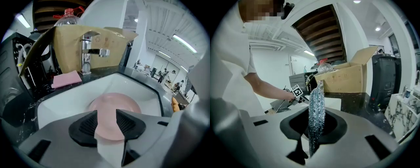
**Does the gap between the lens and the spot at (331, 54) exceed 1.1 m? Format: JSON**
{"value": true}

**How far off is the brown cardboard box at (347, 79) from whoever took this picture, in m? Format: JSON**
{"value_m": 0.45}

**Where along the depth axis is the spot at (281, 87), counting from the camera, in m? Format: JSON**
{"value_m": 2.04}

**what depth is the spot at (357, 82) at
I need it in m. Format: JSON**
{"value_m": 0.41}

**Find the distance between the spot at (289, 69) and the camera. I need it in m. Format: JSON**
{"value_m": 2.43}

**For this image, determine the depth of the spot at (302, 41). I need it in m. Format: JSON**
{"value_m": 2.02}

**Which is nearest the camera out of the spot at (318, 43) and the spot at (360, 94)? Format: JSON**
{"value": "spot at (360, 94)"}

